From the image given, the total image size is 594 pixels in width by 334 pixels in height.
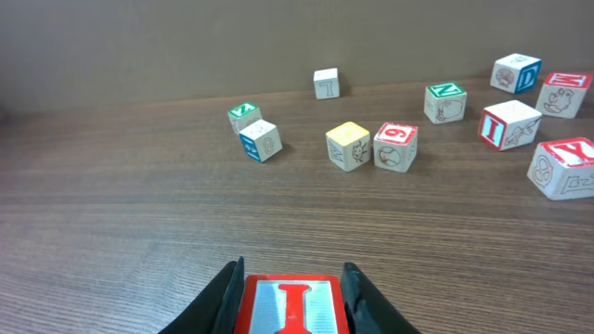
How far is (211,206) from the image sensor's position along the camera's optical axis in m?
0.285

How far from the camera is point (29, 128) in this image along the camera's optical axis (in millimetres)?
576

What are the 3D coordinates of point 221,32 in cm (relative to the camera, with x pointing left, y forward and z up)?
(10.4, 42.9, 19.2)

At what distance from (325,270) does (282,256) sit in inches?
1.36

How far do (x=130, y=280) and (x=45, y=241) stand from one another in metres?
0.133

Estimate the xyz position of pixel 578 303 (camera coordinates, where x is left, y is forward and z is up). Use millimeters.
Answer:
(-153, 161, -74)

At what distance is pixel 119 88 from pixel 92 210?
12.29 inches

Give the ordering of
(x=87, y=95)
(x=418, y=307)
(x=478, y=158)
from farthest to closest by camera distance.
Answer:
(x=87, y=95)
(x=478, y=158)
(x=418, y=307)

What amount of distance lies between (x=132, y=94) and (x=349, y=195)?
47.2 cm

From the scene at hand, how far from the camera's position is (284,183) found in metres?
0.291

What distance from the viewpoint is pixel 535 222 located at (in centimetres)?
20.4

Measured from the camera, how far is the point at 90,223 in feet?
0.990

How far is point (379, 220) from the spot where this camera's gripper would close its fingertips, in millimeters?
152

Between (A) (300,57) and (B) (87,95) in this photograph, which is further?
(B) (87,95)

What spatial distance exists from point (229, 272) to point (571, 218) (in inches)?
9.30

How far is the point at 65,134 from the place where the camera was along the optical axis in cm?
51.1

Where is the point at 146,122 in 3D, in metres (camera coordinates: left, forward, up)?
(0.238, 0.483, 0.071)

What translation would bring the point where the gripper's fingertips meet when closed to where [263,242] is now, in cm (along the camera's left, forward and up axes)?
(2.4, 14.3, -2.5)

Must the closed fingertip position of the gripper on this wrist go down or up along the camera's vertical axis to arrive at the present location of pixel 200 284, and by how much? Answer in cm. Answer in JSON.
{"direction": "down", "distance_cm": 5.1}

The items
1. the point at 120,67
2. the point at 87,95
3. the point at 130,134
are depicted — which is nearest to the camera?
the point at 130,134

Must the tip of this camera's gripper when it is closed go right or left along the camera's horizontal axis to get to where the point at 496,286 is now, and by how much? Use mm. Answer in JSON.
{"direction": "right", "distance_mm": 119}

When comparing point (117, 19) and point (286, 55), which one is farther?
point (117, 19)

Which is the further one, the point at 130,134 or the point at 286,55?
the point at 130,134

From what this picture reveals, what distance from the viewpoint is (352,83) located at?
429 mm

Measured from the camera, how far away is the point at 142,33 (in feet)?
1.515

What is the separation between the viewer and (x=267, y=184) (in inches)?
11.62

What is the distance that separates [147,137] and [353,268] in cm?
42.4
